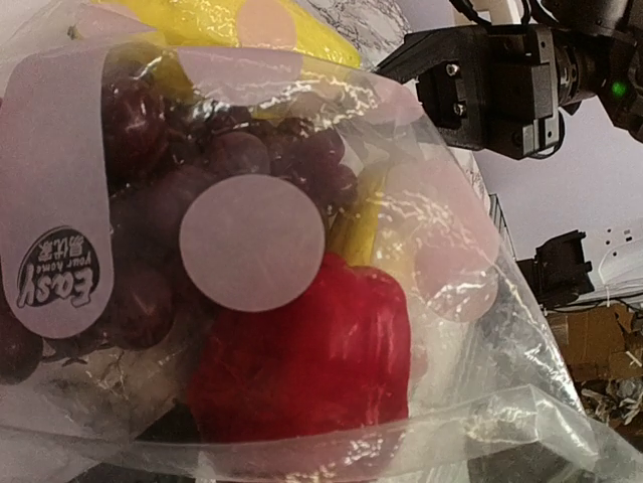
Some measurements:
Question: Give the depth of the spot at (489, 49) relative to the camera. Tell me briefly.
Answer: The range from the camera to the spot at (489, 49) is 13.7 centimeters.

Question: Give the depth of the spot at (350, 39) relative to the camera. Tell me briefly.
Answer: The range from the camera to the spot at (350, 39) is 27.7 centimeters.

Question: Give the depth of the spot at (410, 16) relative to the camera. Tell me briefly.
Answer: The range from the camera to the spot at (410, 16) is 45.9 centimeters.

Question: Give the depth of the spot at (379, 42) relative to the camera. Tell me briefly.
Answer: The range from the camera to the spot at (379, 42) is 32.9 centimeters.

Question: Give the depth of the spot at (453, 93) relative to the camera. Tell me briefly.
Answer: The range from the camera to the spot at (453, 93) is 15.1 centimeters.

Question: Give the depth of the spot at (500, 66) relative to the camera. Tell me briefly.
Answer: The range from the camera to the spot at (500, 66) is 13.5 centimeters.

